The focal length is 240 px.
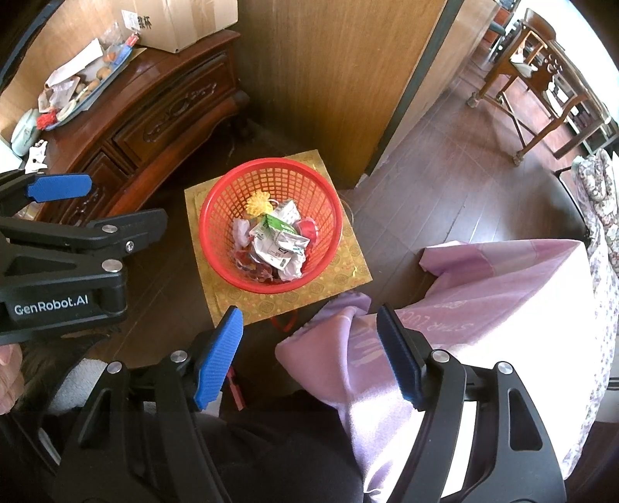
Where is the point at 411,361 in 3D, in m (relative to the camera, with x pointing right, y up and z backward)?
(0.034, -0.039, -0.069)

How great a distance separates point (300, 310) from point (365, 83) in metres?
0.571

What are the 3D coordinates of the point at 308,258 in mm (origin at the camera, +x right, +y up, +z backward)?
(-3, -21, -447)

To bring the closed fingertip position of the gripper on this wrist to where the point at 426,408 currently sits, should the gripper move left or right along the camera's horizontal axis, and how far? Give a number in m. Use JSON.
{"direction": "right", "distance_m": 0.033}

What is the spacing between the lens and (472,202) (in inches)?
30.85

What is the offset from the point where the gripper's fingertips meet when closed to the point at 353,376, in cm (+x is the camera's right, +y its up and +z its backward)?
(3.5, -7.2, -4.7)

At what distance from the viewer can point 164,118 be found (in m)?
0.407

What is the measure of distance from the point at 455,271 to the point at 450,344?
514 mm

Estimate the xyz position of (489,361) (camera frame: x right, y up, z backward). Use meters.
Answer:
(0.176, -0.113, -0.165)

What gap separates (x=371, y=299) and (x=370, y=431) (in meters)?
0.542

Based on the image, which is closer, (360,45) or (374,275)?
(360,45)

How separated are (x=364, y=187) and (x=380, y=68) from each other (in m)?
0.449

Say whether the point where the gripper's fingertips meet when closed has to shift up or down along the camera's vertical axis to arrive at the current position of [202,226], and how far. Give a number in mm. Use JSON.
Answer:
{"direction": "up", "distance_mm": 67}

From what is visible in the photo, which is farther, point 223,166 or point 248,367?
point 223,166

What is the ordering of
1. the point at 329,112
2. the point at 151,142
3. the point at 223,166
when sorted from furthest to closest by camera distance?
the point at 223,166 > the point at 329,112 > the point at 151,142

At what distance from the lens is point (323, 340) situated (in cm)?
28.5

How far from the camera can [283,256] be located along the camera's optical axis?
41.0 cm

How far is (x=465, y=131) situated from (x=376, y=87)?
0.865m

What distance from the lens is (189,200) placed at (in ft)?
1.736

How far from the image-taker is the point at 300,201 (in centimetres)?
44.4

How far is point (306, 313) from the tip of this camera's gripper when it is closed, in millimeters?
518

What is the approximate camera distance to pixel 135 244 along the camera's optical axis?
0.089 meters

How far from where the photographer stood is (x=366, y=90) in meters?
0.404

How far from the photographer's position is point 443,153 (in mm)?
835

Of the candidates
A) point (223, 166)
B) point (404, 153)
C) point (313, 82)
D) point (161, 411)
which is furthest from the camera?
point (404, 153)

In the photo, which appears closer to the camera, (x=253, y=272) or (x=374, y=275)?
(x=253, y=272)

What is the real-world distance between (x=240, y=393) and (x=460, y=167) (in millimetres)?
1155
